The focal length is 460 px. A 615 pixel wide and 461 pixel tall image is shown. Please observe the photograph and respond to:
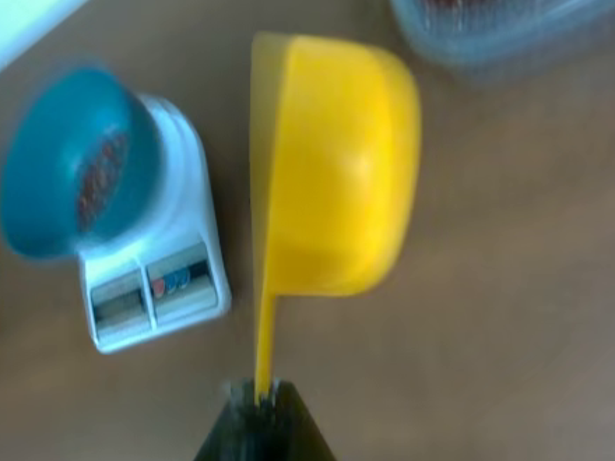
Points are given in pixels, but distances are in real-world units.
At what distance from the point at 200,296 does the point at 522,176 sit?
0.822 feet

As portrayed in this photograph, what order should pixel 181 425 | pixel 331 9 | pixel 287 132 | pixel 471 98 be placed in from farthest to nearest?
pixel 331 9 → pixel 181 425 → pixel 471 98 → pixel 287 132

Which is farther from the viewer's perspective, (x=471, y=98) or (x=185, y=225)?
(x=185, y=225)

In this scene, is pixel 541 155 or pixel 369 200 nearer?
pixel 369 200

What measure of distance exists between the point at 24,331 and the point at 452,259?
452 millimetres

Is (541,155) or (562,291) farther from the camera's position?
(541,155)

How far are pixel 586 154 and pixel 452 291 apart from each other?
0.12 m

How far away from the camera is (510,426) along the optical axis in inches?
10.69

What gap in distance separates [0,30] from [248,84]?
46.3 centimetres

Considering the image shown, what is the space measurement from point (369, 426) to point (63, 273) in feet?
1.17

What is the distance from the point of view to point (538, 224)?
29.1cm

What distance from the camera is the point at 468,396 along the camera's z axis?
0.28 m

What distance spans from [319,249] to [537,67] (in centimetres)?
28.4

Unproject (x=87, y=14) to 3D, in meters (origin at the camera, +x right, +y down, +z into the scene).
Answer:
(-0.285, -0.279, 0.565)

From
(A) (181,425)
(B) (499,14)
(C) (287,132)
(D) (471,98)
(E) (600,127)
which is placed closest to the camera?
(C) (287,132)

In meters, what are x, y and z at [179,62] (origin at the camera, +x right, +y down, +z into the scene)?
(-0.134, -0.176, 0.467)

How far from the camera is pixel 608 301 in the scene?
26.7cm

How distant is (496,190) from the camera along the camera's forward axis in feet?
1.00

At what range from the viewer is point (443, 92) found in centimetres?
33.7

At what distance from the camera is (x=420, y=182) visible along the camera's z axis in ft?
1.08

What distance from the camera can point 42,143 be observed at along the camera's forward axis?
0.41 m

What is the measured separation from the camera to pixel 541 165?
29.9 cm

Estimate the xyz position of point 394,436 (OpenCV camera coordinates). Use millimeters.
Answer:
(56, 133, 296)
